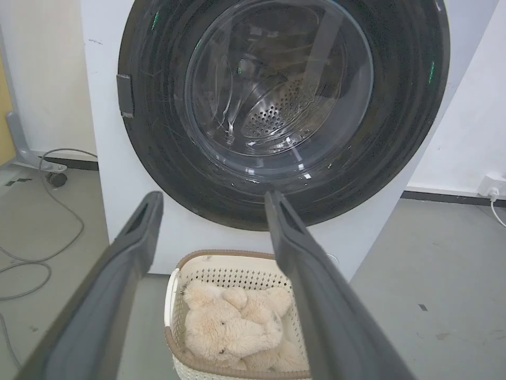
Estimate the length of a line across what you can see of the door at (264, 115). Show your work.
Real span ≈ 49.5 cm
Edges: (122, 115), (435, 115)
Span in pixels = 435 − 122 = 313 px
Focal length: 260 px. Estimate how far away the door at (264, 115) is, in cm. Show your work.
Depth = focal length × real span / span in pixels = 260 × 49.5 / 313 = 41.1 cm
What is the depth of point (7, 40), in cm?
84.7
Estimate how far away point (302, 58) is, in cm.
44.3
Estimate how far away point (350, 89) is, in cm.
45.0
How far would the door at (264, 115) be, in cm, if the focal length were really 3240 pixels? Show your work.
Depth = focal length × real span / span in pixels = 3240 × 49.5 / 313 = 512.4 cm
